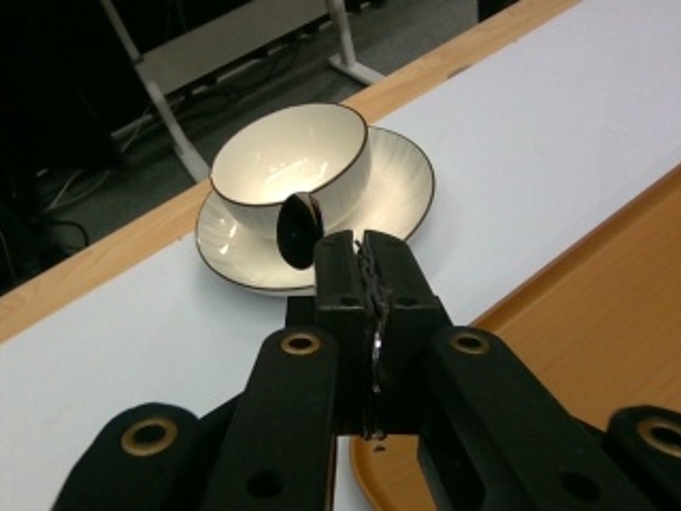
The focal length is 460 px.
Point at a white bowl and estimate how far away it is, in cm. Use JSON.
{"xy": [296, 152], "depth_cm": 36.7}
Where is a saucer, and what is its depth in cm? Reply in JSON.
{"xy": [241, 256], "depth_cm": 34.8}
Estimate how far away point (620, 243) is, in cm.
28.2
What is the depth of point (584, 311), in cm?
25.8
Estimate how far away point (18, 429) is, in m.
0.31
